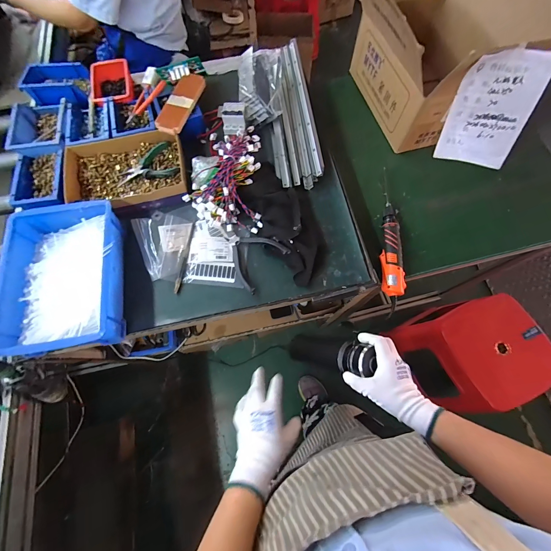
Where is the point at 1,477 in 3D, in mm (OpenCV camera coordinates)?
(-501, 369, 501)

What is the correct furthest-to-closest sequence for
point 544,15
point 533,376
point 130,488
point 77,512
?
point 130,488
point 77,512
point 533,376
point 544,15

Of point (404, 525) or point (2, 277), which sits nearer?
point (404, 525)

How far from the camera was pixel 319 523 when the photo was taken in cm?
27.2

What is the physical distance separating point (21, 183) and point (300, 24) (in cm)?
185.5

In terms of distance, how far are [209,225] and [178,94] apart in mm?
357

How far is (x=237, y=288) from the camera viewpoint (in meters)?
0.60

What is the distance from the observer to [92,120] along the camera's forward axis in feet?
2.38

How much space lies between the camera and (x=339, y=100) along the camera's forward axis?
2.724 feet

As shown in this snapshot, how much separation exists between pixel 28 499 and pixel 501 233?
1285mm

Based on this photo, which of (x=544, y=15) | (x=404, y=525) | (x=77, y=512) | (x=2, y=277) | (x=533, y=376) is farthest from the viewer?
(x=77, y=512)

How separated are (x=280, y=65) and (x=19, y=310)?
84.3 cm

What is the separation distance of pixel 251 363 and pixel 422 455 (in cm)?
110.0

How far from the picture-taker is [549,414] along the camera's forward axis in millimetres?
1193

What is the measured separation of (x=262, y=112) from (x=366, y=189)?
34.5 cm

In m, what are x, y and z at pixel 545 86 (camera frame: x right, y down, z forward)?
(0.509, -0.357, 0.518)

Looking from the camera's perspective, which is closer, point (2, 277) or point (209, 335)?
point (2, 277)

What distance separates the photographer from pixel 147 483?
1142 mm

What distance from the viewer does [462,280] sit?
1.43 meters

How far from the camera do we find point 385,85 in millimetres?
755

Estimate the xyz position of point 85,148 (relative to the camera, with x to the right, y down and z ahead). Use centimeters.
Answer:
(-46.3, -30.8, 66.6)

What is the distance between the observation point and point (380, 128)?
82.3 centimetres

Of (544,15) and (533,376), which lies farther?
(533,376)
